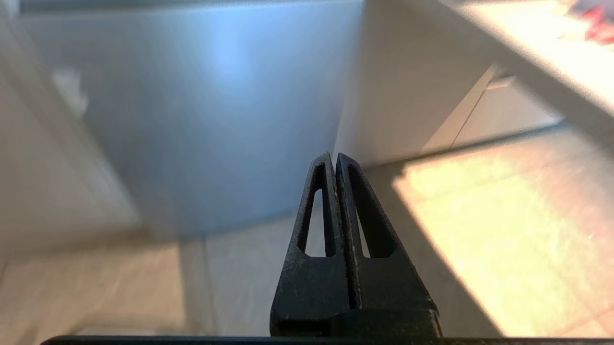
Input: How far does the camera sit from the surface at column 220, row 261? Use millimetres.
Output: 1036 mm.
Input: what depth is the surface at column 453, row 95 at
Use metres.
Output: About 1.103 m from the camera.
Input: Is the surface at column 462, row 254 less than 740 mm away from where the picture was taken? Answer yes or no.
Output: No
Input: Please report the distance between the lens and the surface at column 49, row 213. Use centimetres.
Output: Around 85.9 cm.
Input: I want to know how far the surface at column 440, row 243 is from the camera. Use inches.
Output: Roughly 45.6 in from the viewpoint.
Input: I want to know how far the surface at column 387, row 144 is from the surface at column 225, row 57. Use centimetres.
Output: Somewhere around 74.2 cm.
